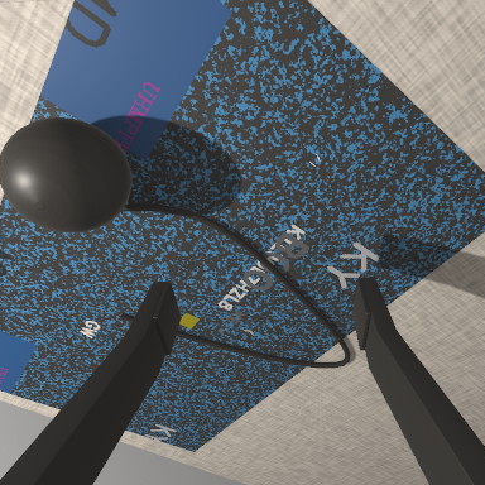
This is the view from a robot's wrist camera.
<question>how far is the ball at (65, 174) away from the gripper tips
Give it in inches.</question>
<answer>About 4.1 inches straight-line.</answer>
<question>how far is pixel (293, 262) away from the gripper tips
Give it in inches.</question>
<answer>About 3.7 inches straight-line.</answer>
<question>how far is pixel (162, 30) away from the gripper tips
Give it in inches.</question>
<answer>About 5.3 inches straight-line.</answer>
